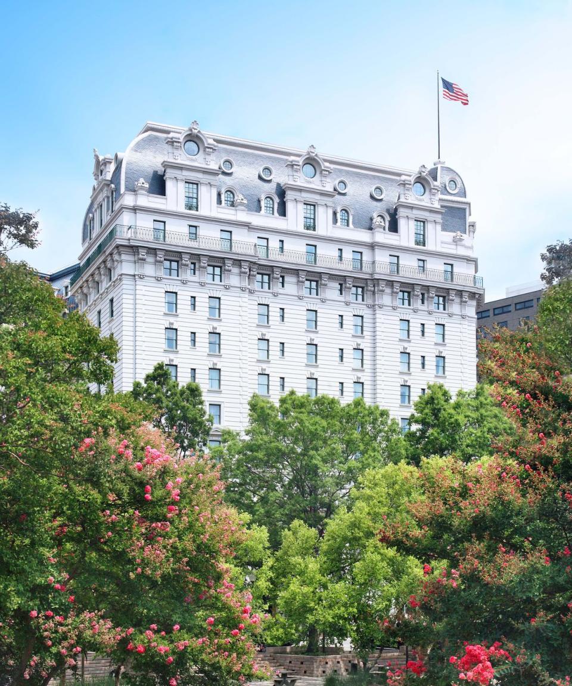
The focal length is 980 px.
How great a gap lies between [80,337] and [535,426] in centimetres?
1217

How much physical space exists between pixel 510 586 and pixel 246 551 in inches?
974

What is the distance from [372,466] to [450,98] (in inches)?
1494

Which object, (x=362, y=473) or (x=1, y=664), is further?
(x=362, y=473)

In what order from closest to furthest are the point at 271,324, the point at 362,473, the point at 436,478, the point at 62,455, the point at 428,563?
the point at 62,455 → the point at 436,478 → the point at 428,563 → the point at 362,473 → the point at 271,324

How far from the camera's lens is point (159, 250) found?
70.9 meters

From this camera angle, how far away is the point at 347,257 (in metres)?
79.2

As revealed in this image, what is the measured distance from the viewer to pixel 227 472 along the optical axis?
176 feet

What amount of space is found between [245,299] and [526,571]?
54.5 m

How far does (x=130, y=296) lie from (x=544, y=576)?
52815 mm

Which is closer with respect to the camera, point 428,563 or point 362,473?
point 428,563

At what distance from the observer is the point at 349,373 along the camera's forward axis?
77562 mm

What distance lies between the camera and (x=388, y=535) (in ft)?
84.4

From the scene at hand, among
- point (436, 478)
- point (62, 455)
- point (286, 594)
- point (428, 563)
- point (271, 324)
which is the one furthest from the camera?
point (271, 324)

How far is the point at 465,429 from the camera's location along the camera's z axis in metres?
57.0

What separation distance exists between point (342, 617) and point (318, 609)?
3.77 ft

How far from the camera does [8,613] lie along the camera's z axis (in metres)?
22.3

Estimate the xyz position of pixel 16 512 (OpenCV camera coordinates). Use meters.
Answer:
(-6.22, 3.89, 22.59)

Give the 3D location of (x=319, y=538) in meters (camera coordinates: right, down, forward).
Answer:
(1.64, 9.70, 48.59)

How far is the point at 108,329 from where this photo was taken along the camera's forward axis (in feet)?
240

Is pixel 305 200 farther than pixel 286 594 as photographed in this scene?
Yes

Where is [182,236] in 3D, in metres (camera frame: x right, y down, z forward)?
(-7.64, -7.81, 72.00)

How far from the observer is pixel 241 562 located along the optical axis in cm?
4434
